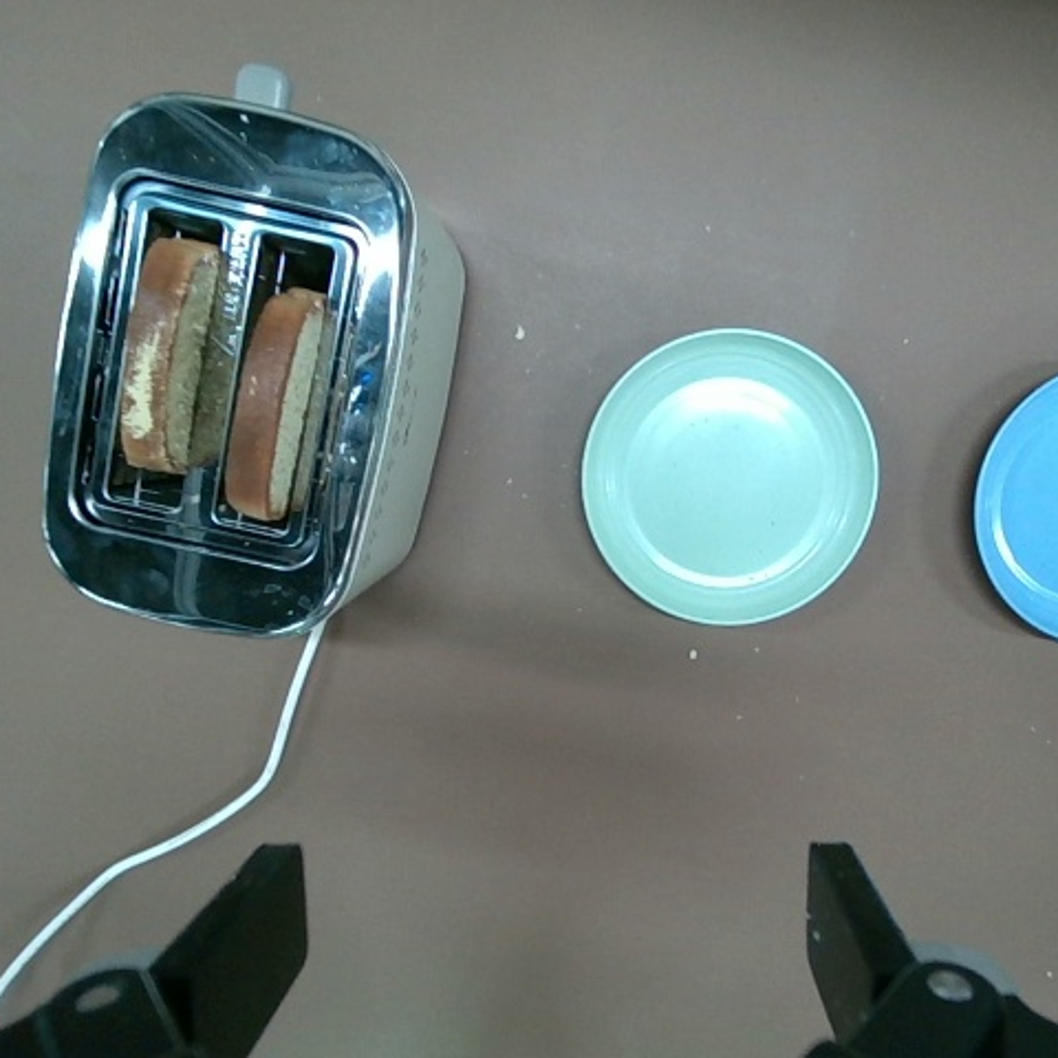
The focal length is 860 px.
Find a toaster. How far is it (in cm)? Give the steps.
Location: (305, 208)
Opposite edges: (213, 628), (292, 114)
Span in pixels = sqrt((292 - 213)^2 + (628 - 114)^2) = 520 px
True span: about 24.5 cm
Distance from the camera = focal length * true span / span in pixels = 860 * 24.5 / 520 = 40.5 cm
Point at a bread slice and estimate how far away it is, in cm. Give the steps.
Location: (281, 362)
Opposite edges: (249, 517), (294, 290)
Span in pixels = sqrt((294 - 249)^2 + (517 - 290)^2) = 231 px
True span: about 10.1 cm
Distance from the camera = focal length * true span / span in pixels = 860 * 10.1 / 231 = 37.6 cm
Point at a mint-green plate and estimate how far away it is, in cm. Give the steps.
Location: (730, 468)
Opposite edges: (585, 493), (877, 460)
Span in pixels = sqrt((877 - 585)^2 + (493 - 460)^2) = 294 px
True span: about 19.8 cm
Distance from the camera = focal length * true span / span in pixels = 860 * 19.8 / 294 = 57.9 cm
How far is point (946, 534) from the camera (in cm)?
60.7
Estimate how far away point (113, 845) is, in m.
0.620
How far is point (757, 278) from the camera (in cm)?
57.9
